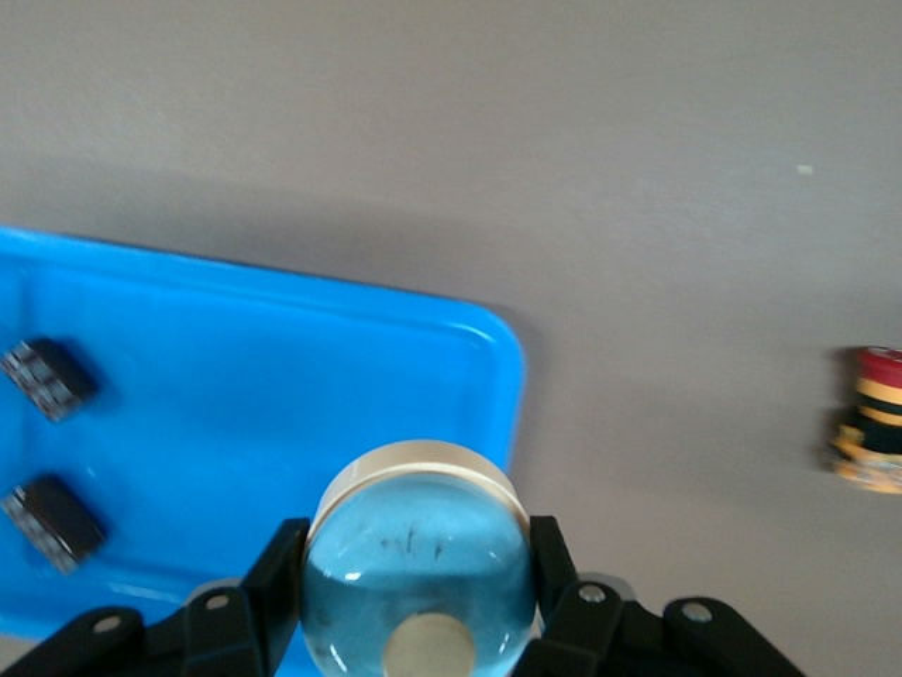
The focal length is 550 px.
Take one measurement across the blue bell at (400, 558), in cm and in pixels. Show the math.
True span: about 5.5 cm
Edge pixels: (303, 558), (530, 558)
Span in the image = 530 - 303 = 227 px
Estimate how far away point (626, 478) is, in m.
0.339
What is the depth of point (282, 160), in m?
0.310
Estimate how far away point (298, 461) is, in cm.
34.5
